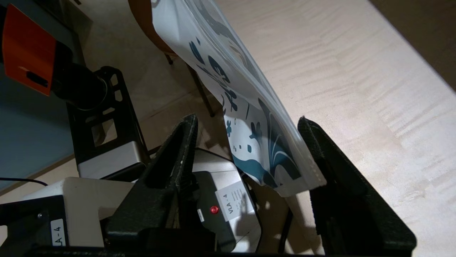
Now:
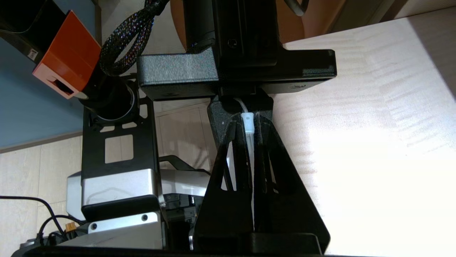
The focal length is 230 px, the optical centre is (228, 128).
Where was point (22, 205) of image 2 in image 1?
hidden
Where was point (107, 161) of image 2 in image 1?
[96, 145]
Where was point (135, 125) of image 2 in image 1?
[113, 109]
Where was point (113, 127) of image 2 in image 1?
[95, 116]
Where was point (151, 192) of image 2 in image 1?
[138, 160]
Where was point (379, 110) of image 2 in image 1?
[292, 15]
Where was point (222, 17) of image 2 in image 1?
moved
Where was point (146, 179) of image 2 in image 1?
[132, 150]
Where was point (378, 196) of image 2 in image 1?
[301, 83]
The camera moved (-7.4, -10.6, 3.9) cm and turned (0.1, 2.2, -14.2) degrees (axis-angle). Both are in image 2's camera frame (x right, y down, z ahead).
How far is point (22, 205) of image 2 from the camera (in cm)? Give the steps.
Same point in image 1: hidden, so can't triangulate
Estimated depth ≈ 107.6 cm
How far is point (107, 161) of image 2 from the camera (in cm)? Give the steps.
Same point in image 1: (96, 145)
Lens distortion: small
With the camera's turn undone = (96, 145) rotated by (-0.1, -2.2, 14.2) degrees = (84, 111)
Parallax in y = 111 - 161 = -50 px
Pixels from centre = 111 - 128 = -17 px
Depth = (focal length × move down - pixels from centre × move ahead) / parallax = (230 × (-10.6) - (-17) × 3.9) / (-50) = (-2438 - (-66.3)) / (-50) = -2371.7 / (-50) = 47.4 cm
